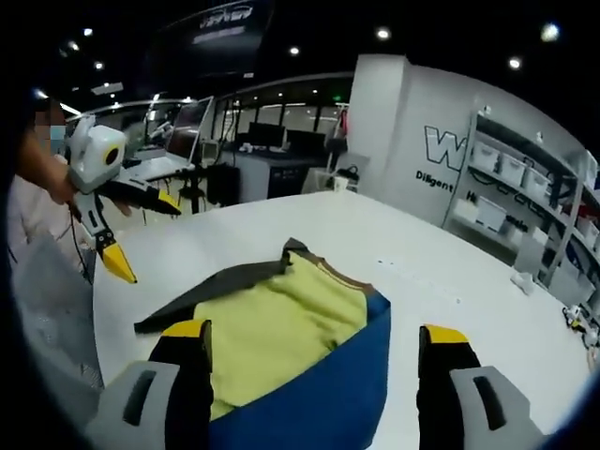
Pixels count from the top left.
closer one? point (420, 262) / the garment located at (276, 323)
The garment located at (276, 323)
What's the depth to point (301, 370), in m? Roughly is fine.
~0.20 m
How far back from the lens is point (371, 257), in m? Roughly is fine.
~0.48 m
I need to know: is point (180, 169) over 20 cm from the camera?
Yes
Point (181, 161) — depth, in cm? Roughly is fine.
~54 cm
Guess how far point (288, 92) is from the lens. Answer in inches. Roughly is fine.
~140 in
